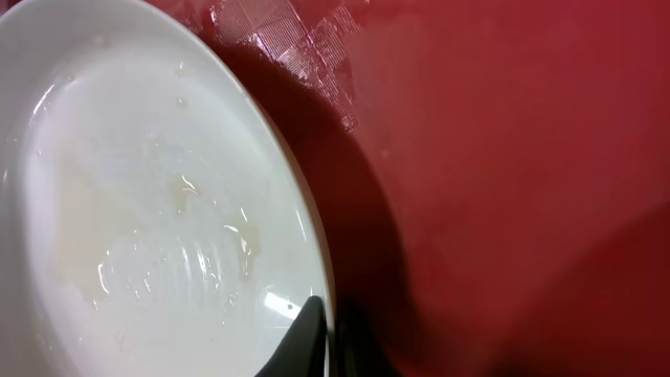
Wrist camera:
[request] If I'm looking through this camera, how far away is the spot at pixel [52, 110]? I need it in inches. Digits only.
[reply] 5.7
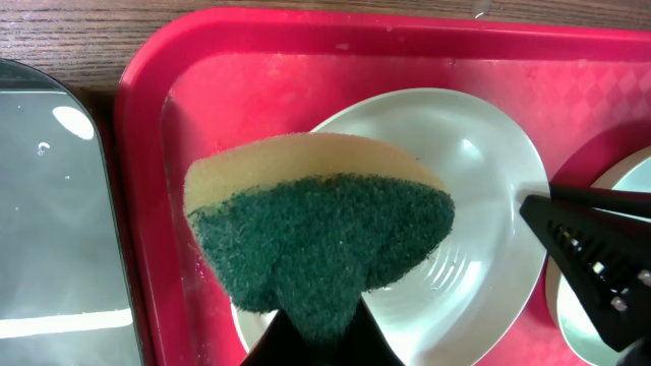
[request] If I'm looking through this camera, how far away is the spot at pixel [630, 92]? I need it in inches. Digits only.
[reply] 8.3
